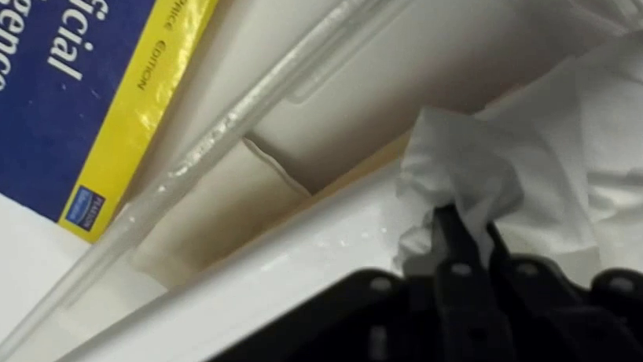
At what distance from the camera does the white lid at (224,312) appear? 9 inches
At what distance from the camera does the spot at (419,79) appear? 12 inches
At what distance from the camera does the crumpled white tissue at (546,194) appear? 6 inches
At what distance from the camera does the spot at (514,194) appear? 6 inches
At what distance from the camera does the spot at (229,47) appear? 12 inches
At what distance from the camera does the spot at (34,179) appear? 12 inches
